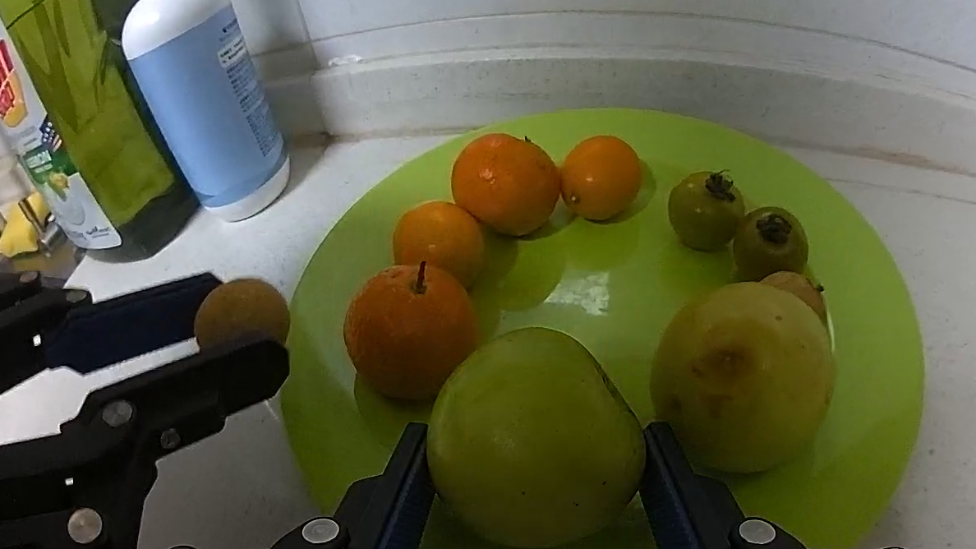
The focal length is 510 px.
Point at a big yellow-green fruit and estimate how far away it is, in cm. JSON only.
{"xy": [536, 445], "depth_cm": 9.3}
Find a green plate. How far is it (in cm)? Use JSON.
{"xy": [610, 283], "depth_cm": 18.1}
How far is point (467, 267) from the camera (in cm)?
16.7
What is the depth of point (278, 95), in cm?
26.8
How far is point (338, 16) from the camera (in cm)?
23.8
